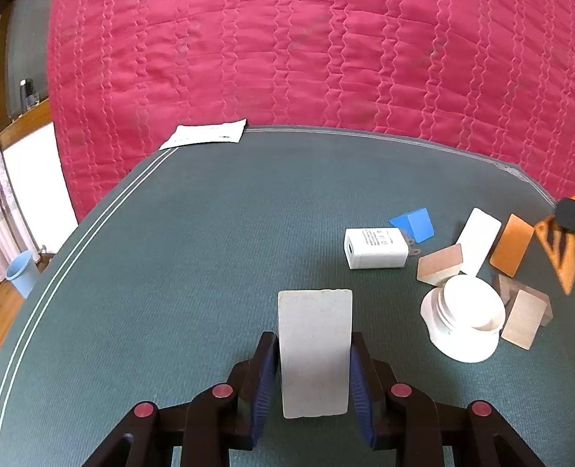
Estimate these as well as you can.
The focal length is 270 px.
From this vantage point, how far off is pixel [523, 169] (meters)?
around 0.482 meters
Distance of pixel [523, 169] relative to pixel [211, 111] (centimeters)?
around 75.3 centimeters
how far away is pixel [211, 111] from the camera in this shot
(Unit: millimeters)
around 499 millimeters
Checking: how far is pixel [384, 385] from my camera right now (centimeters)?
around 7.3 centimeters
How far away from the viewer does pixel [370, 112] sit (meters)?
around 0.484 meters
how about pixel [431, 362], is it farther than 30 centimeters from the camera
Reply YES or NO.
NO
